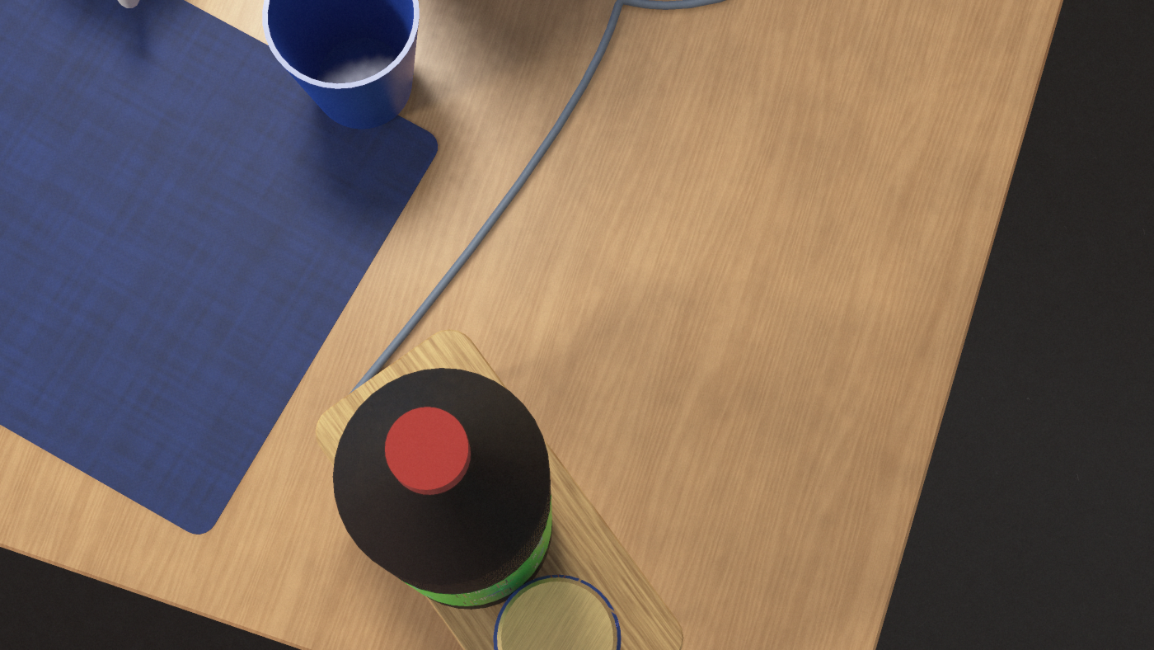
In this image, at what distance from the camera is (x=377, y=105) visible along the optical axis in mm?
996

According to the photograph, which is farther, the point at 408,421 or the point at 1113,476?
the point at 1113,476

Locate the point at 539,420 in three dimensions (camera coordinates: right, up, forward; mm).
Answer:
(-23, -57, 1012)

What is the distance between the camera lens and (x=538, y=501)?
675 millimetres

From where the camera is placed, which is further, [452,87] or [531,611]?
[452,87]

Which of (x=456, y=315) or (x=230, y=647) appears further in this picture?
(x=230, y=647)

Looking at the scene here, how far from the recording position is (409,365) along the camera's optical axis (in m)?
0.928

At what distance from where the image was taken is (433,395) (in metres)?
0.657

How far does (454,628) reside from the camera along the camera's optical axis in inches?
35.37

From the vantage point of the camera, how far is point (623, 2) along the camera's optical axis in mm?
1064

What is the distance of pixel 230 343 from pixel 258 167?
112 mm

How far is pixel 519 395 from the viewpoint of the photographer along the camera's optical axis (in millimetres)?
1015

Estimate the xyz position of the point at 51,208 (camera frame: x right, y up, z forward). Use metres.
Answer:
(-0.323, 0.072, 1.035)

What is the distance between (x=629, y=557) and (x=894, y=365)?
0.224m

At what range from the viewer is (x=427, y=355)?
0.929 meters

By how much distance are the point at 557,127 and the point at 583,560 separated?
286 millimetres

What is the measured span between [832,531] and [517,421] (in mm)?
381
